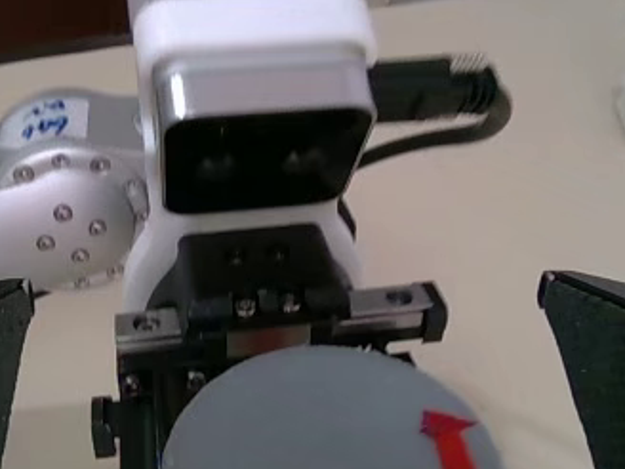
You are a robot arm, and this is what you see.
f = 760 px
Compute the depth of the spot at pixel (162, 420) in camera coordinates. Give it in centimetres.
13.9 centimetres
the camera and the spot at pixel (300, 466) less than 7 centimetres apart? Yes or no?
no
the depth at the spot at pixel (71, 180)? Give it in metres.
0.205 metres
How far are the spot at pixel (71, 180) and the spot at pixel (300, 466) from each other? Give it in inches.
5.5 inches
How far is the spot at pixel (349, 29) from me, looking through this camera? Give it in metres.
0.138 metres
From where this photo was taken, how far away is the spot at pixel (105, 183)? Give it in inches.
8.2 inches
